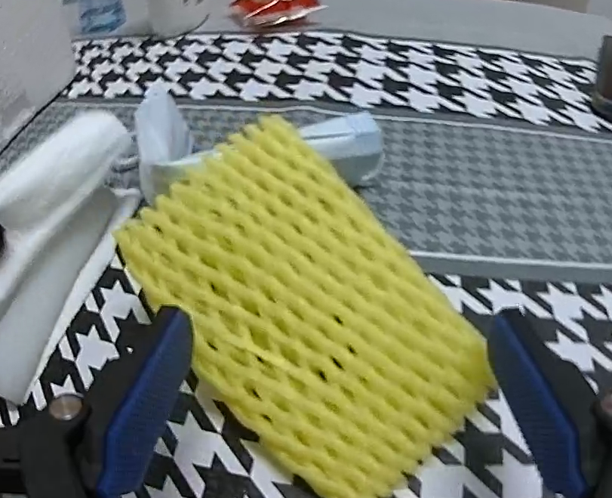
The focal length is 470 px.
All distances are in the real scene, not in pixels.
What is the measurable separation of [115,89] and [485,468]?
32.2 centimetres

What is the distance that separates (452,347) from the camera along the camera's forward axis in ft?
0.42

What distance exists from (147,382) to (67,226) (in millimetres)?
113

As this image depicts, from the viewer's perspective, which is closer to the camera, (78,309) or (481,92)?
(78,309)

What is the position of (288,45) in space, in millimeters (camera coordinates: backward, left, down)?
(-337, 15, -158)

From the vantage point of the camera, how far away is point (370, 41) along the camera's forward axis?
33.9 cm

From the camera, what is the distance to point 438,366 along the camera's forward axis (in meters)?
0.12

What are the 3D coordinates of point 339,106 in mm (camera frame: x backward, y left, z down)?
(-265, -20, -84)

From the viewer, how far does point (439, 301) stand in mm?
133

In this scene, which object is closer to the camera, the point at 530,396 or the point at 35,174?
the point at 530,396

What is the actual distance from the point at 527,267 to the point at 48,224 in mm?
192

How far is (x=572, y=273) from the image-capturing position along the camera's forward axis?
168mm

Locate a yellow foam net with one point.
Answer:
(301, 279)

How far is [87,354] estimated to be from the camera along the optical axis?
0.509ft

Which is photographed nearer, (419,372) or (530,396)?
(530,396)

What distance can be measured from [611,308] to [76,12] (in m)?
0.61

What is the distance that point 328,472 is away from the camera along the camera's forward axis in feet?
0.37

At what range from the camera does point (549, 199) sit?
0.20 m
